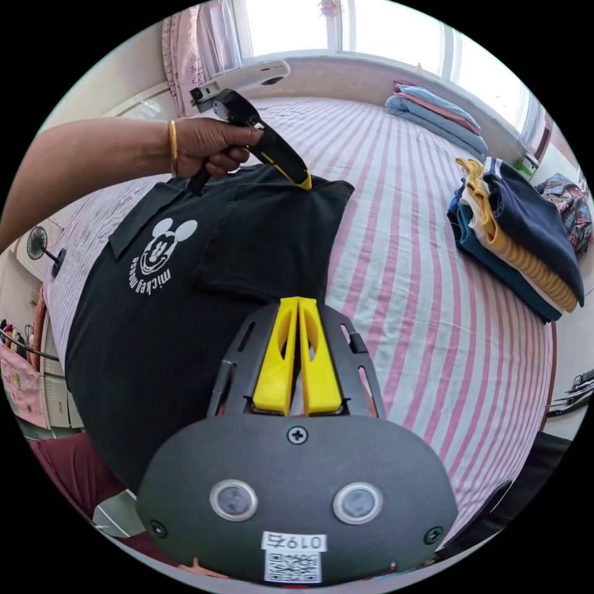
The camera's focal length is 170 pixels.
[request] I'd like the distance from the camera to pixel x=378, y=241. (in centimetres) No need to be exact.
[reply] 18 cm
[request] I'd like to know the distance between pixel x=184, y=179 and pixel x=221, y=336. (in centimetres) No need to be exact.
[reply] 35 cm
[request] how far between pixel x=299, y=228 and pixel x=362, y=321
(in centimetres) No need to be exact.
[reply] 12 cm
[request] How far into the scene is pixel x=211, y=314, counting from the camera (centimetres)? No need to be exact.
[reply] 16 cm
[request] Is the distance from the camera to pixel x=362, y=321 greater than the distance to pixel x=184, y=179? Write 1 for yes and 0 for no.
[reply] 0
